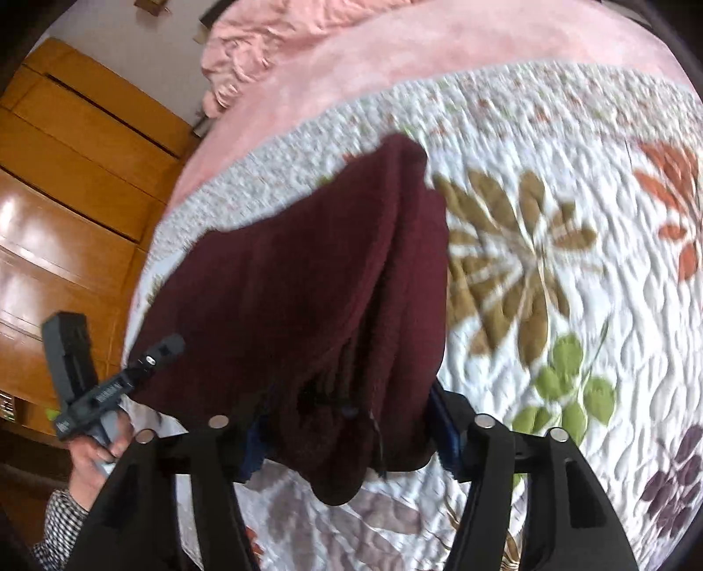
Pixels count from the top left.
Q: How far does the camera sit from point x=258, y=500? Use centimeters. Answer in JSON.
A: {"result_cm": 18.1}
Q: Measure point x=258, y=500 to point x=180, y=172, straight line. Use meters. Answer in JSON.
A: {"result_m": 2.185}
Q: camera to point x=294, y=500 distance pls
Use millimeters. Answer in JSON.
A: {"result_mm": 166}
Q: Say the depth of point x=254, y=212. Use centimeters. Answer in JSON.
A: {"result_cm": 31.2}
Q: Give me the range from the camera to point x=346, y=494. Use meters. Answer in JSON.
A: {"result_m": 0.089}
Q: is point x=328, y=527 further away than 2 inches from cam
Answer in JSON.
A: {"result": true}
